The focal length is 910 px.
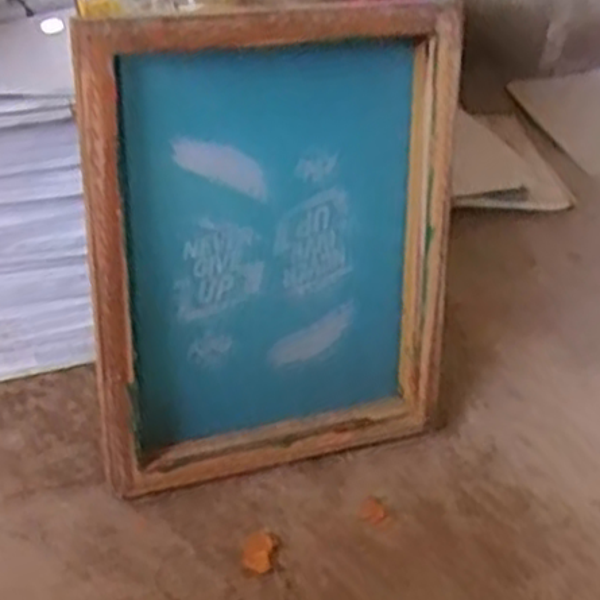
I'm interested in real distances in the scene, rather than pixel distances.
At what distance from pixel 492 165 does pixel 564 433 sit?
0.413 meters

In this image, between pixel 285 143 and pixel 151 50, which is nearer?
pixel 151 50

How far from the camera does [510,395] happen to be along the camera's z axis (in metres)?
1.035

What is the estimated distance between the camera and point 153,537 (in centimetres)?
85.0

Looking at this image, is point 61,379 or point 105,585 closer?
point 105,585

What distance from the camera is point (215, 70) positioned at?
2.412 feet

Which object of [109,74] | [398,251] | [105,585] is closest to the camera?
[109,74]

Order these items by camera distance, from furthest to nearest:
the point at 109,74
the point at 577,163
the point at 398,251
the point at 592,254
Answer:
the point at 577,163, the point at 592,254, the point at 398,251, the point at 109,74

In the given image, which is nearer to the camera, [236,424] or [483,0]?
[236,424]

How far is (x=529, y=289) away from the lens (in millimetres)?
1172

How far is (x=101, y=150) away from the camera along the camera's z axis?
2.369 ft

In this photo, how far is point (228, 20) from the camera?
0.724m

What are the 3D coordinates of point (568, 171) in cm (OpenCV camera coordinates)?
(39.8, -19.1, 135.7)

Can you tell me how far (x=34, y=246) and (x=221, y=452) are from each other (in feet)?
0.939

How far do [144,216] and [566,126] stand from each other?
86.5cm

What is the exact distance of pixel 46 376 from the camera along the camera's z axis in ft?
3.214

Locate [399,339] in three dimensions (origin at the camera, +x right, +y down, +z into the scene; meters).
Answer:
(0.102, 0.040, 0.939)

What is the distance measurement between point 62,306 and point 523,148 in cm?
70.9

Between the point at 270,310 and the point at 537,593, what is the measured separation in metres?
0.359

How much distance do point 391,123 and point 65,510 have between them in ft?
1.551

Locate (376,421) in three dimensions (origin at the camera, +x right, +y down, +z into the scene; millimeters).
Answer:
(79, 125, 952)

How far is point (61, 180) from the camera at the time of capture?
890 mm

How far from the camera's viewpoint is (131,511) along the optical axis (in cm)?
86.4
